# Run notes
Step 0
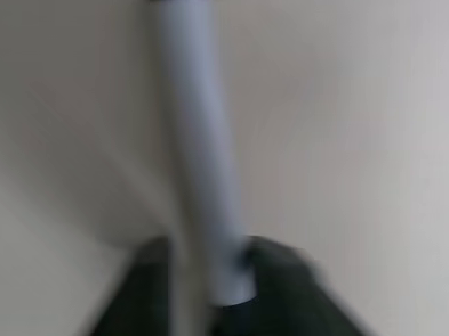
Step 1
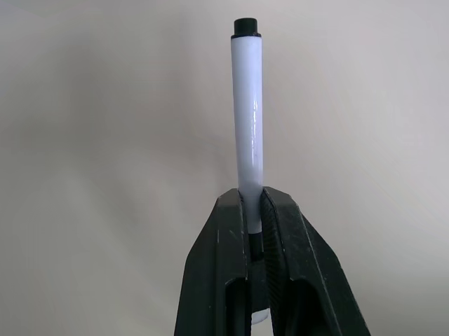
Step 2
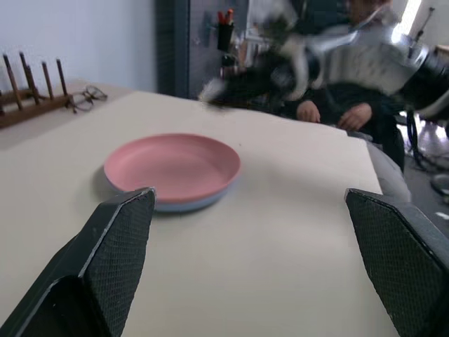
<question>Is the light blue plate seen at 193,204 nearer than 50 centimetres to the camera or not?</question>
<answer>Yep</answer>
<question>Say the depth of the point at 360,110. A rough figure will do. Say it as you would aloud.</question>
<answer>One hundred four centimetres</answer>
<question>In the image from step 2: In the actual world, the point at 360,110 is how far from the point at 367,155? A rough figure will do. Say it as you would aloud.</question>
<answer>Fifty-eight centimetres</answer>
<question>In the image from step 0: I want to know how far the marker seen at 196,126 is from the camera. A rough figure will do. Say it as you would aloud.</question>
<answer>Nine centimetres</answer>
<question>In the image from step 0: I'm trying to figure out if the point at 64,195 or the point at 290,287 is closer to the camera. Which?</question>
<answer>The point at 290,287</answer>
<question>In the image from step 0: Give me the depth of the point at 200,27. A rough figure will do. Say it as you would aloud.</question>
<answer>Nine centimetres</answer>
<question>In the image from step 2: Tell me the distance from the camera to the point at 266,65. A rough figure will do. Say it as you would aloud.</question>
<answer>Thirty-two centimetres</answer>
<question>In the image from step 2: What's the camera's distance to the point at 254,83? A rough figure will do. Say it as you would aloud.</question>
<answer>Thirty-two centimetres</answer>
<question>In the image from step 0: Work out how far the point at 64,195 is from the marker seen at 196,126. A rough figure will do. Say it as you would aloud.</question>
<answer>Three centimetres</answer>
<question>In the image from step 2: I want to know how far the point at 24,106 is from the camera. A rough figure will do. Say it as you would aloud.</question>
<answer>Fifty-six centimetres</answer>
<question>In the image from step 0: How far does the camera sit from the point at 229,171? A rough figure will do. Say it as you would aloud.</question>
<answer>Ten centimetres</answer>
